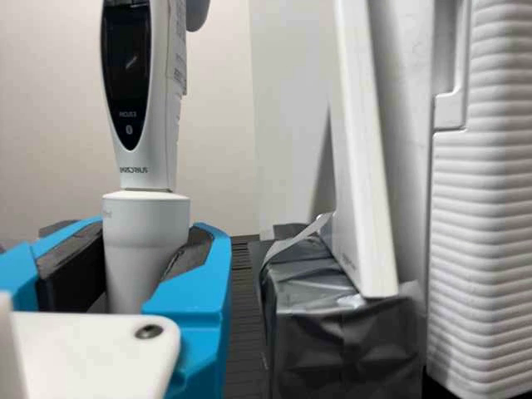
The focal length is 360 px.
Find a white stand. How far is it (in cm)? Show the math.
Pixel: (145, 222)
Opposite edges: (105, 251), (174, 251)
Span in pixels = 174 - 105 = 69 px
Actual span ≈ 2.0 cm
Distance from the camera = focal length * actual span / span in pixels = 360 * 2.0 / 69 = 10.4 cm
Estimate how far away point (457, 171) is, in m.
0.207
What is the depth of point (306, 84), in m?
0.354
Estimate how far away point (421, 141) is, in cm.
23.0
